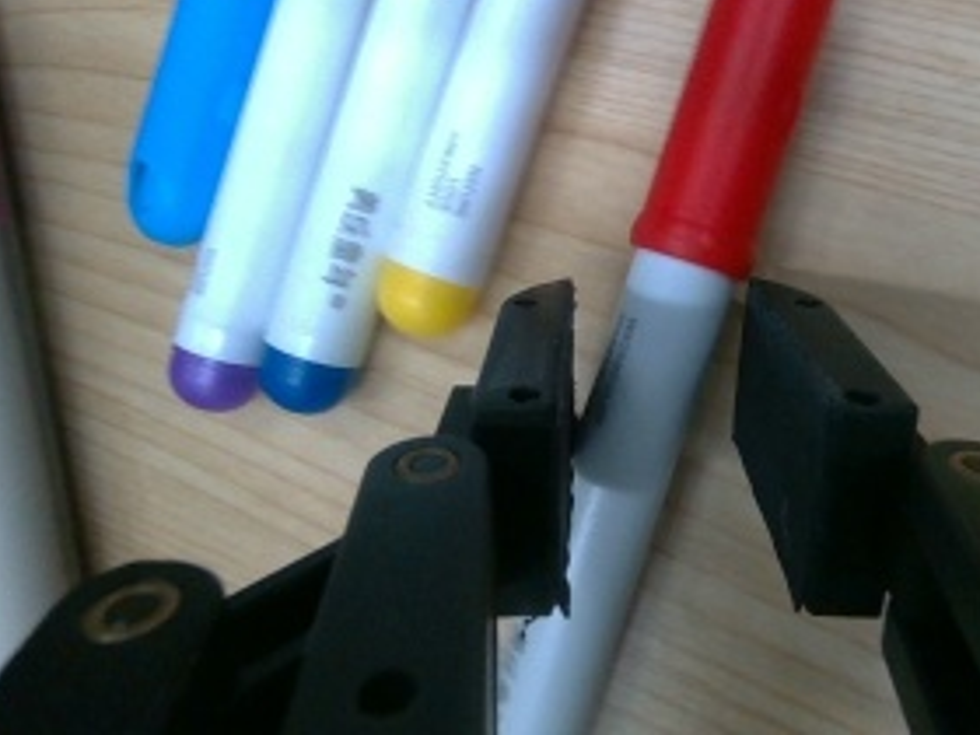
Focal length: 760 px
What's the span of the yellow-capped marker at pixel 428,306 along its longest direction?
0.013 m
